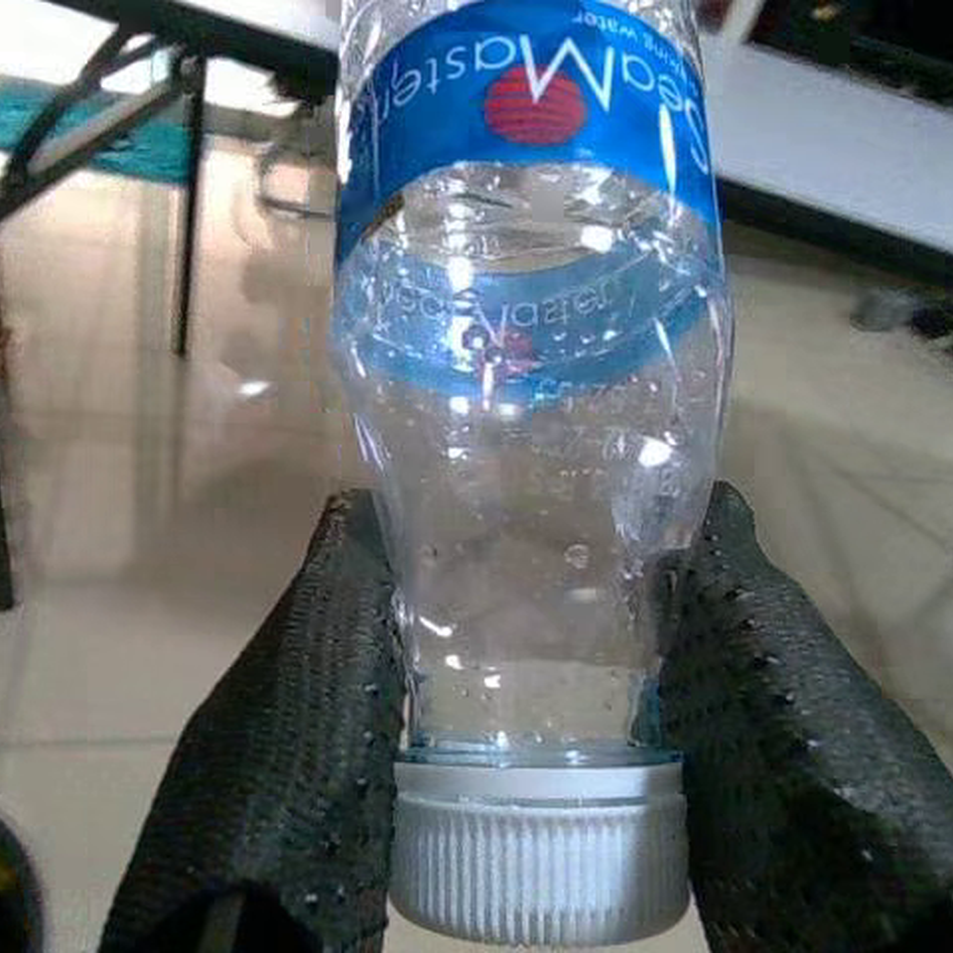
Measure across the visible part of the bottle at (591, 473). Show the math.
Actual size ≈ 3.4 cm
Edge pixels: (376, 473), (713, 473)
Size in the image = 713 − 376 = 337 px
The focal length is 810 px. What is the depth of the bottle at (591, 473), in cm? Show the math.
Distance from the camera = focal length × actual size ÷ size in the image = 810 × 3.4 ÷ 337 = 8.2 cm
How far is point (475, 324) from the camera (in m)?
0.082
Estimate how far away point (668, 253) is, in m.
0.082
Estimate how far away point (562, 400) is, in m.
0.079
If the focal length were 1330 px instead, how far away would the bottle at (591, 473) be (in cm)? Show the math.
Distance from the camera = focal length × actual size ÷ size in the image = 1330 × 3.4 ÷ 337 = 13.4 cm
